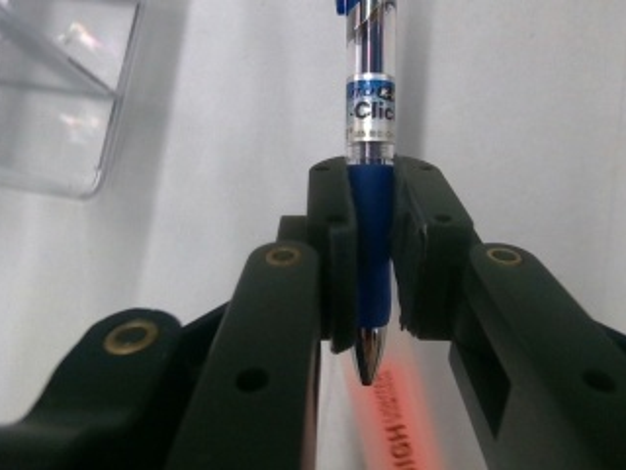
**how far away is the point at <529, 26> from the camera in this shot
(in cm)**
16.1 cm

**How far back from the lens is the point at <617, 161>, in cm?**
15.1 cm

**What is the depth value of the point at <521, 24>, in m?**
0.161 m

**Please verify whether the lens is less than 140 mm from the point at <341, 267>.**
yes

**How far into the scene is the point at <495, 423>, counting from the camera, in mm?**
69 mm

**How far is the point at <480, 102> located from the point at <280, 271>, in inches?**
4.9 in

